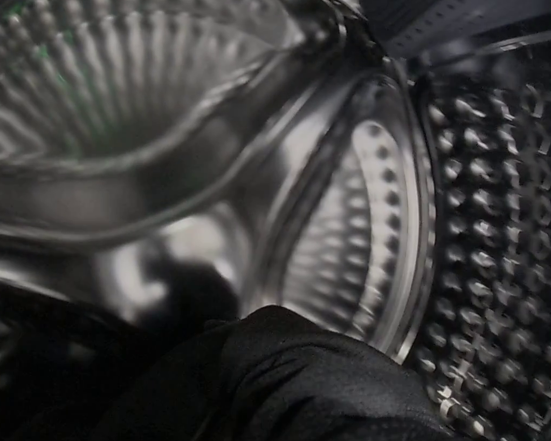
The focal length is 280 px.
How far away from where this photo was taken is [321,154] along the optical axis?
212mm

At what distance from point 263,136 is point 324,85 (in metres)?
0.076

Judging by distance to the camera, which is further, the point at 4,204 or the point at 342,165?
the point at 342,165

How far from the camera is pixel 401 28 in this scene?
0.185 metres

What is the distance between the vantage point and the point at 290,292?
20.6 cm

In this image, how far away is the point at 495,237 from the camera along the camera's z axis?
0.732ft

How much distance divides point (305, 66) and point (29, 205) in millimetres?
215

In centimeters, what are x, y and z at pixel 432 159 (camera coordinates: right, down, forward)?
(16.0, -6.5, 26.9)

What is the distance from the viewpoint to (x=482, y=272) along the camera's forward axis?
0.761ft

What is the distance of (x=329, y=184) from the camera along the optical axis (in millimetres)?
224

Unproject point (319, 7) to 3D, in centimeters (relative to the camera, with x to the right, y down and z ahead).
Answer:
(4.1, -18.2, 21.2)

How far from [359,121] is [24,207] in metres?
0.256

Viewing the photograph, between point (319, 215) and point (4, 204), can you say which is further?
point (319, 215)

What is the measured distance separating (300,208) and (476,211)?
17.6 cm

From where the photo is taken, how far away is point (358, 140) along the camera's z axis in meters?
0.242

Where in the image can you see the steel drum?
[96,95]

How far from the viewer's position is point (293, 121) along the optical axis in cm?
19.9
